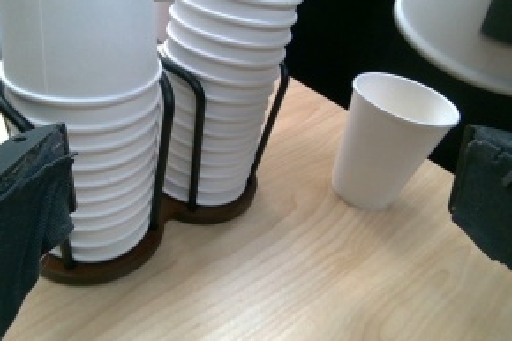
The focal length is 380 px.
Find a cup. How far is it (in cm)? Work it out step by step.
Position in the image: (405, 106)
Edges: (380, 209), (410, 80)
Size in the image = sqrt((410 - 380)**2 + (209 - 80)**2) = 132 px
Physical size ~ 12.5 cm
Distance from the camera = focal length * physical size / size in the image = 380 * 12.5 / 132 = 36.0 cm
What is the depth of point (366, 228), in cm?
34.5
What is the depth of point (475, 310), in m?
0.292
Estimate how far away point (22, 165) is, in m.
0.073
